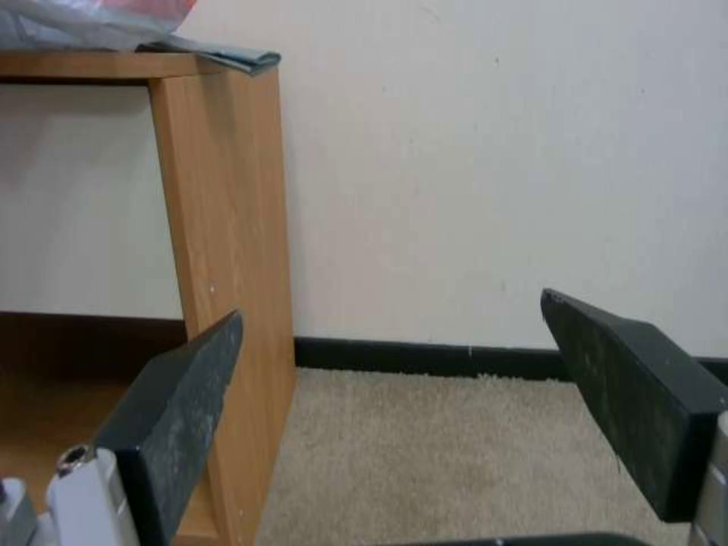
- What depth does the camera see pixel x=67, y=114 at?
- approx. 287 millimetres
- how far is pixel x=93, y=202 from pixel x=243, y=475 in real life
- approx. 283 millimetres
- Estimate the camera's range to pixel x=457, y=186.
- approx. 674 millimetres
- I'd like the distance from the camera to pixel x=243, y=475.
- approx. 454 millimetres
